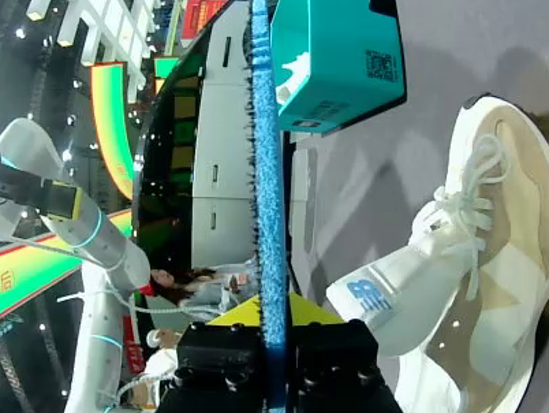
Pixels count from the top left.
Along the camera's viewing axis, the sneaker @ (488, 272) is 0.14 m out.
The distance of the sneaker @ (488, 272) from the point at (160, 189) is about 2.68 m.
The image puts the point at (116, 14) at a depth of 5.55 m.
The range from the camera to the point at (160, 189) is 2.54 m.
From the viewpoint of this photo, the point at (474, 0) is 0.19 m away.
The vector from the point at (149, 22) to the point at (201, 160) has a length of 6.15 m.
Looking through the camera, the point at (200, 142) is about 2.51 m away.
